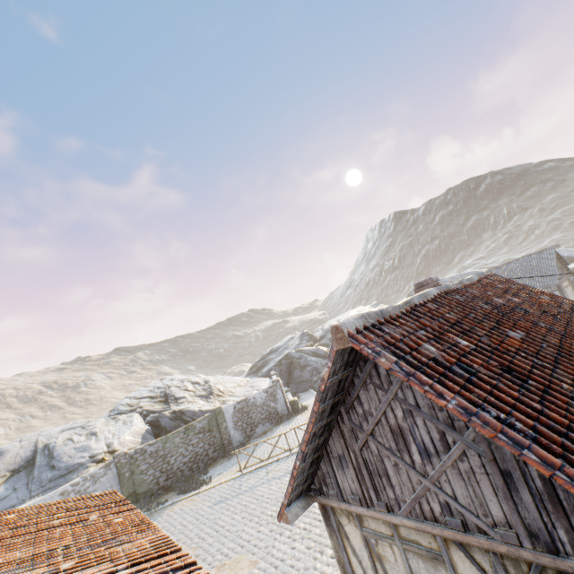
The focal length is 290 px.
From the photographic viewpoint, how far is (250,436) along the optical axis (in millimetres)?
21750

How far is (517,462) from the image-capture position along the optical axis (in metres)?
3.10

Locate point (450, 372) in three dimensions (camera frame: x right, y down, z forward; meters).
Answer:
(1.93, 1.01, 3.39)

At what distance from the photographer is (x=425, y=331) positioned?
4.30m

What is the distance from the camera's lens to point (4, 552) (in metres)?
5.74

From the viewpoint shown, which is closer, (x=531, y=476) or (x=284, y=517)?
(x=531, y=476)

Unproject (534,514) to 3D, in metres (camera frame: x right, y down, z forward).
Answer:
(2.62, 2.40, 3.03)

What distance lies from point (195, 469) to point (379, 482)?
1837 cm

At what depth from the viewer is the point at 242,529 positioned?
1085 centimetres

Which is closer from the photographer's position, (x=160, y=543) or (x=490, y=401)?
(x=490, y=401)

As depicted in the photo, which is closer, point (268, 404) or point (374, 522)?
point (374, 522)

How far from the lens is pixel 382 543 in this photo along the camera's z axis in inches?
193

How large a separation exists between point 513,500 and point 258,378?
35.2m

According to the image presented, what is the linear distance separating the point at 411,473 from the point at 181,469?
18.8 m

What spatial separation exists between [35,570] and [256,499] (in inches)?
372

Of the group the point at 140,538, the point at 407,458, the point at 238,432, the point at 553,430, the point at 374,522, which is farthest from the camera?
the point at 238,432

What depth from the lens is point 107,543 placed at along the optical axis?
591cm

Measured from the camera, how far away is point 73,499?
9.51 meters

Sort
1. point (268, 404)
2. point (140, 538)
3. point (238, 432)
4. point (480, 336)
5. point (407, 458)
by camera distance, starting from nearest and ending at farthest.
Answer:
point (407, 458) < point (480, 336) < point (140, 538) < point (238, 432) < point (268, 404)

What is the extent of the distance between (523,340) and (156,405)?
2840 centimetres

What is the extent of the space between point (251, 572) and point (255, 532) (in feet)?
6.21

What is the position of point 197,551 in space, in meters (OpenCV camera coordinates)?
(-3.27, 9.67, 10.51)

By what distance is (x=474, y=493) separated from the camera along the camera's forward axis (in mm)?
3471
